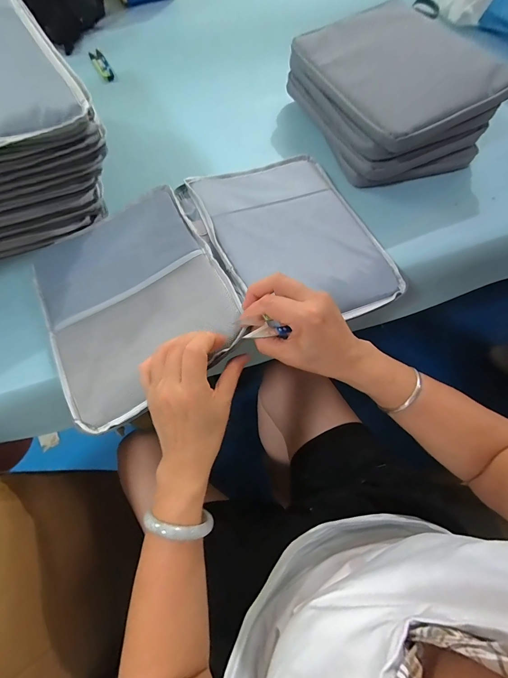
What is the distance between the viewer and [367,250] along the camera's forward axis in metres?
0.426

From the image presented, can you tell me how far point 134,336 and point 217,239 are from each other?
0.519ft

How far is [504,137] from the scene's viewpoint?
57.8 centimetres

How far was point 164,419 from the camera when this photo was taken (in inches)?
11.31

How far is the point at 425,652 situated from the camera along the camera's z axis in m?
0.190

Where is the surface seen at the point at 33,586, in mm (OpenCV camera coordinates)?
(-276, 309, 392)

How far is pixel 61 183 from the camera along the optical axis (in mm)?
402

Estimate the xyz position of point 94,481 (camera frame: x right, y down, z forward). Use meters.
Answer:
(-0.293, 0.262, 0.573)

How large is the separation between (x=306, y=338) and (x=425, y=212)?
379 mm

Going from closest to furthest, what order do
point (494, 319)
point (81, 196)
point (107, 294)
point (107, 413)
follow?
point (107, 413)
point (107, 294)
point (81, 196)
point (494, 319)

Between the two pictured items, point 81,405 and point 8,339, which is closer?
point 81,405

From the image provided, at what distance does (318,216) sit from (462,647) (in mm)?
431

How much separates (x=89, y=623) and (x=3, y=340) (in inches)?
16.24

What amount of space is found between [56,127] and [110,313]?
0.195 m

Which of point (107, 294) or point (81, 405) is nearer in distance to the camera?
point (81, 405)

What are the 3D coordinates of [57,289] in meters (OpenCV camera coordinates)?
(-0.249, -0.063, 0.396)

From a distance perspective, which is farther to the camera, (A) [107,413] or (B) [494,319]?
(B) [494,319]

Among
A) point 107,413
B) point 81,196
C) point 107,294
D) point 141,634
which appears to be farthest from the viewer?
point 81,196

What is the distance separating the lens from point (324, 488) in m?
0.479

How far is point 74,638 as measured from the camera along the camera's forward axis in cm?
41.6

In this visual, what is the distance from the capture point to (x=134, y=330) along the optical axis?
36.8 centimetres

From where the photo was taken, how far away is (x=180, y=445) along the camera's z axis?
28.4 cm

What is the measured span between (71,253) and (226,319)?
24.9 cm
